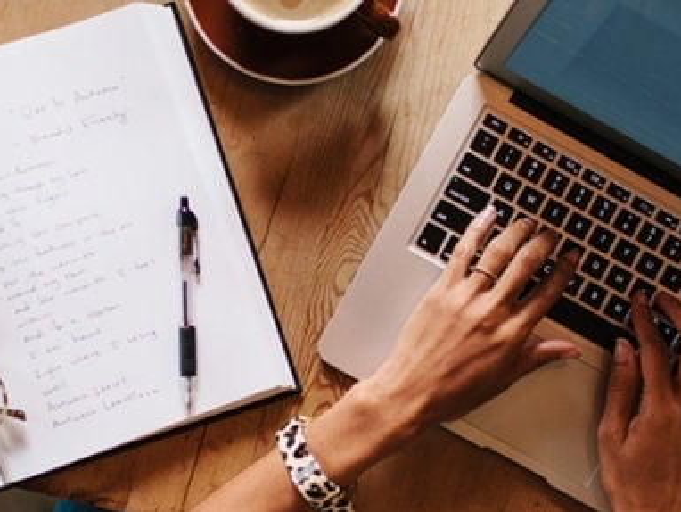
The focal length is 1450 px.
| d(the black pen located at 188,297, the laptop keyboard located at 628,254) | 29.5 cm |
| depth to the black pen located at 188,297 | 97.0 cm |
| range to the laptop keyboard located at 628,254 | 97.0 cm |
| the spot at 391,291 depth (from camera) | 98.0 cm |
